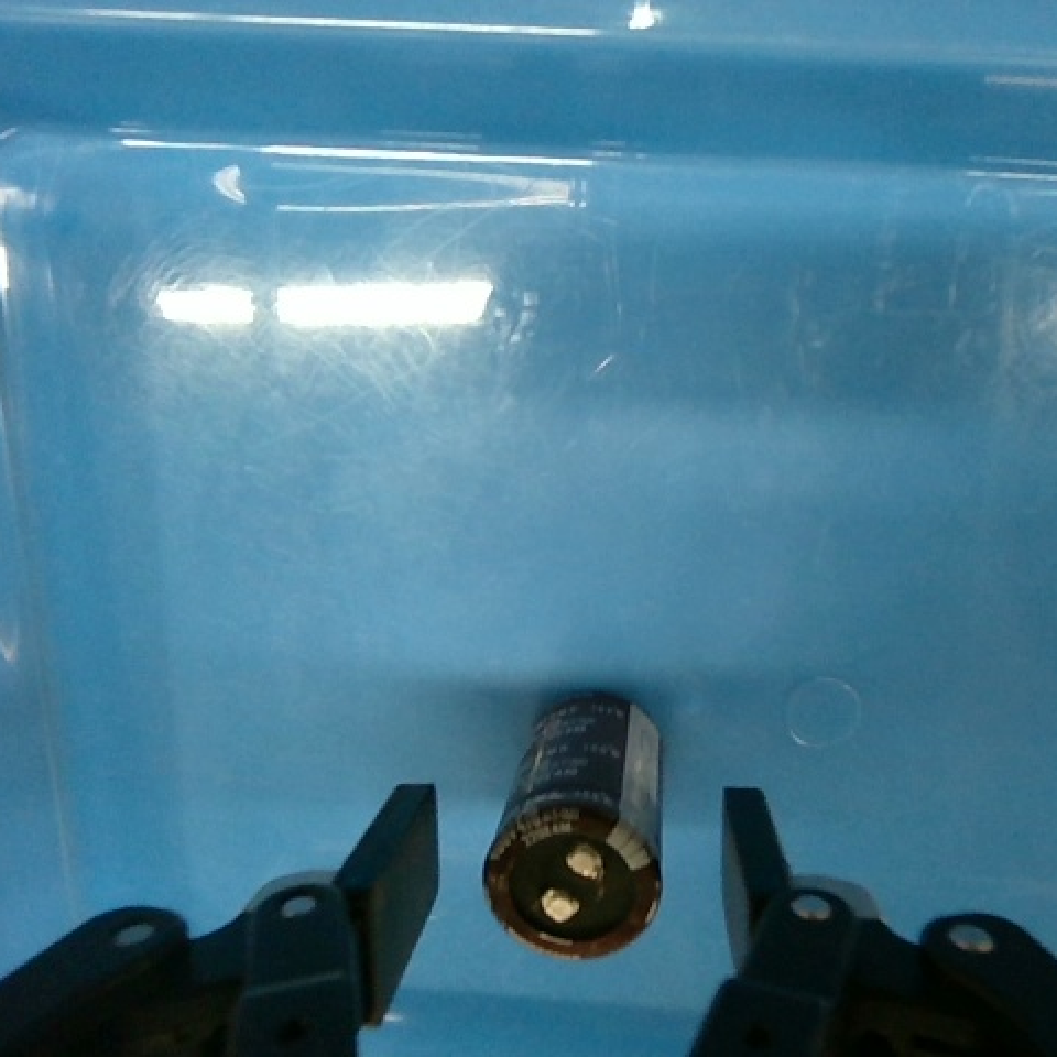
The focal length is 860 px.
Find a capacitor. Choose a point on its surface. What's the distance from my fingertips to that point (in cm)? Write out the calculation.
Where the fingertips would meet: at (576, 860), depth ≈ 16.4 cm
Capacitor: at (578, 822), depth ≈ 14.1 cm
Ahead = object depth - fingertip depth = 14.1 - 16.4 = -2.3 cm
Right of the fingertips ≈ 0.2 cm
Down from the fingertips ≈ -1.5 cm
Straight-line distance = √(ahead² + right² + down²) = √((-2.3)² + 0.2² + (-1.5)²) = 2.8 cm
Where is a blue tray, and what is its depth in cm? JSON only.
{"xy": [910, 553], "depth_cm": 17.5}
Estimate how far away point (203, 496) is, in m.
0.177
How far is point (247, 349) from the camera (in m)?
0.169
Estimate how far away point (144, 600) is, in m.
0.183
